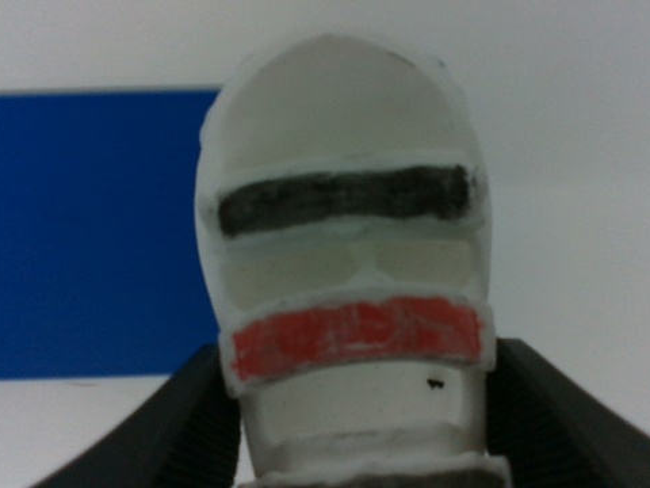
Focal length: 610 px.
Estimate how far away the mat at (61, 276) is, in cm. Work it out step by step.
Physical size ≈ 9.1 cm
Opposite edges: (56, 95), (64, 377)
Size in the image = √((64 - 56)² + (377 - 95)²) = 282 px
Depth = focal length × physical size / size in the image = 610 × 9.1 / 282 = 19.7 cm
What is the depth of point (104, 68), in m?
0.188
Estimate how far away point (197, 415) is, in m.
0.098
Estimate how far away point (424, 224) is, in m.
0.099
